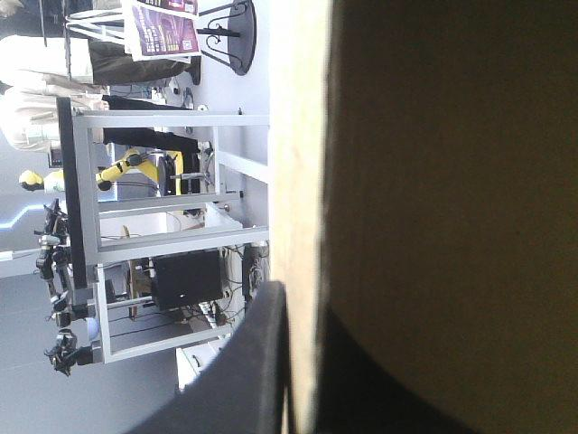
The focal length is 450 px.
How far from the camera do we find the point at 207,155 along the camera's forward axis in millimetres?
3212

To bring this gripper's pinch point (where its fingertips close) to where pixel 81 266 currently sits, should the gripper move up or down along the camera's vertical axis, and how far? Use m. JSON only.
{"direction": "down", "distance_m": 0.226}

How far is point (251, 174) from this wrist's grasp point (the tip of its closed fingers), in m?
2.258

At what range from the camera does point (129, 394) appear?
110.05 inches

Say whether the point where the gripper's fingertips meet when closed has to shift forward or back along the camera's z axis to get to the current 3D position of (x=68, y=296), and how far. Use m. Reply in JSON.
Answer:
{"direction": "forward", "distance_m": 2.149}

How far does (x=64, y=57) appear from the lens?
2.643 meters

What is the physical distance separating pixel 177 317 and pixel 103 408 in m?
0.697

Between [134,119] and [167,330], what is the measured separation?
1.714 m

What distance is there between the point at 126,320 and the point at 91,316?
0.731 meters

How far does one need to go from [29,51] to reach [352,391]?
302.3cm

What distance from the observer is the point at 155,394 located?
110.79 inches

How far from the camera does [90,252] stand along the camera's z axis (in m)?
1.689

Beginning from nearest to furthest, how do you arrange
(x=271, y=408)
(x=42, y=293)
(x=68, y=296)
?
(x=271, y=408) < (x=68, y=296) < (x=42, y=293)

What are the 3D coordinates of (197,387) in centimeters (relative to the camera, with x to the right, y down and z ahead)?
(-1.4, 3.1, 7.1)

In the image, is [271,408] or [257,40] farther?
[257,40]

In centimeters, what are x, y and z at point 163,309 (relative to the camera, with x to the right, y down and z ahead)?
(-69.3, 65.3, 254.8)

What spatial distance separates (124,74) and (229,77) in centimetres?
71.8

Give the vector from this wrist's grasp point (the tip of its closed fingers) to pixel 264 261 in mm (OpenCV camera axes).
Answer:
(-126, 367, 2531)

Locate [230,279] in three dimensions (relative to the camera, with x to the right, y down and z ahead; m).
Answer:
(-0.338, 0.531, 2.785)

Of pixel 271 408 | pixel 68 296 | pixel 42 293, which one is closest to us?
pixel 271 408

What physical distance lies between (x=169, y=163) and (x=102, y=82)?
2.472ft

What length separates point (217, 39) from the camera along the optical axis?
2875 millimetres

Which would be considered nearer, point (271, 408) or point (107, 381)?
point (271, 408)

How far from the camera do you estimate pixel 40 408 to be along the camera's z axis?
262.2 cm

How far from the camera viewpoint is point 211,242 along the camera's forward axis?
202.1cm

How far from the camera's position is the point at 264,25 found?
7.604 feet
